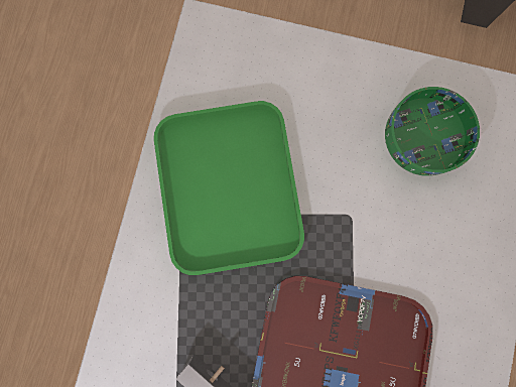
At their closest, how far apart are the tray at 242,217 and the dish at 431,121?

Approx. 153 millimeters

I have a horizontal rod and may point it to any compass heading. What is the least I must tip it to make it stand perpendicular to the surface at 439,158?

Approx. 90°

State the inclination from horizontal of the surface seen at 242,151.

Approx. 0°

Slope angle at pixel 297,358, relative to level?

Approx. 0°

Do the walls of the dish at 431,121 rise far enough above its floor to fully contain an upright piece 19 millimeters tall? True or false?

True

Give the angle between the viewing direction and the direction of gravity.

Approx. 7°

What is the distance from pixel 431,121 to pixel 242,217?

Approx. 336 millimeters

